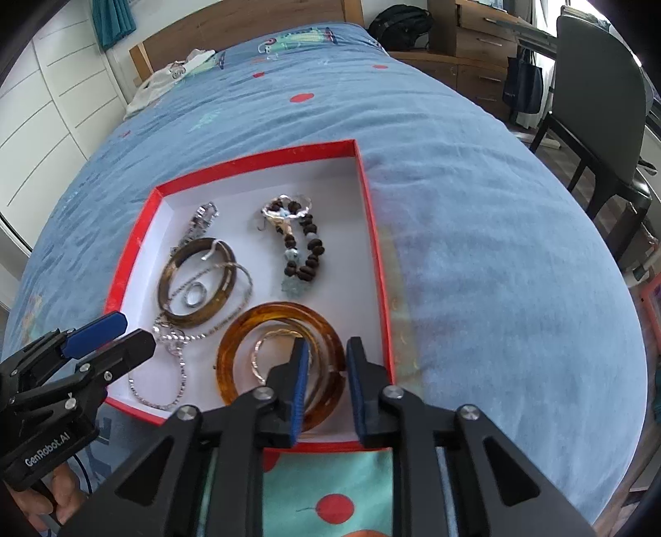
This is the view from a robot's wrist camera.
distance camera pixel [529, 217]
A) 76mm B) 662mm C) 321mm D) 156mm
D)
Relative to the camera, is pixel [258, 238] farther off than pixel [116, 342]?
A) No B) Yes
B)
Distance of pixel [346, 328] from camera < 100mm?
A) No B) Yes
A)
